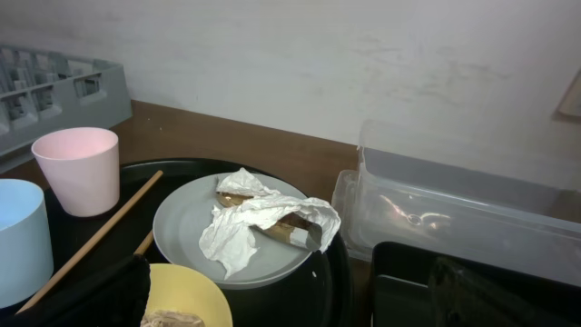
Operator: Imagine someone sliding the round tray @ x=307, y=300 over to the pink cup. Right or left, in the image?
Robot: Left
Operator: With respect to the picture, does the grey-white plate @ x=182, y=219 head down or up to reach the pink cup?
Robot: Up
Operator: The round tray @ x=307, y=300: which way does the grey-white plate @ x=182, y=219 have to move to get there, right or left?
Robot: Right
